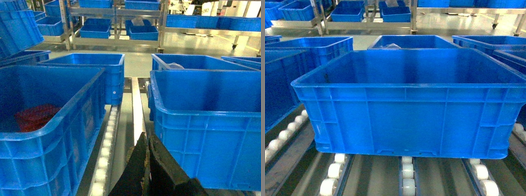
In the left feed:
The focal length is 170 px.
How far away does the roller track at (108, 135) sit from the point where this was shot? 49.1 centimeters
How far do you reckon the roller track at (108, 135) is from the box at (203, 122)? 30.5 centimeters
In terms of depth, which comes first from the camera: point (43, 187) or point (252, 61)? point (43, 187)
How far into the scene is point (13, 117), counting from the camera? 55.0 centimeters
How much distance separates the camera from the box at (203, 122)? 26.0 centimeters
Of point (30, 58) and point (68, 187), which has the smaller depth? point (68, 187)
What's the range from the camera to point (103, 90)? 58.3 centimeters
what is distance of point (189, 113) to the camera 25.2 centimeters
